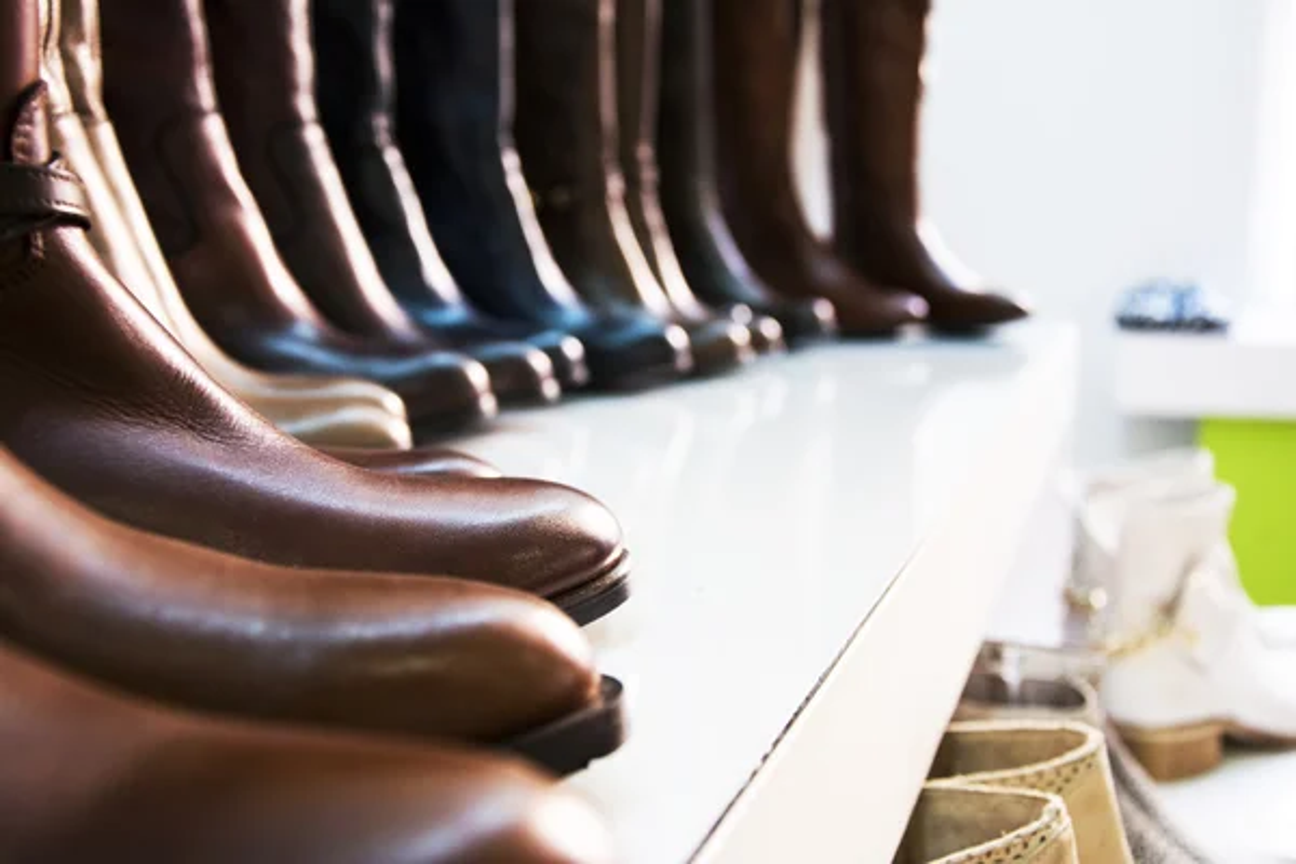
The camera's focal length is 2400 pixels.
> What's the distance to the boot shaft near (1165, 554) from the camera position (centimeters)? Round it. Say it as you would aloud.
One hundred eighty-one centimetres.
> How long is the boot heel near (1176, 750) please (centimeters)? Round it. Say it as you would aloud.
Seven centimetres.
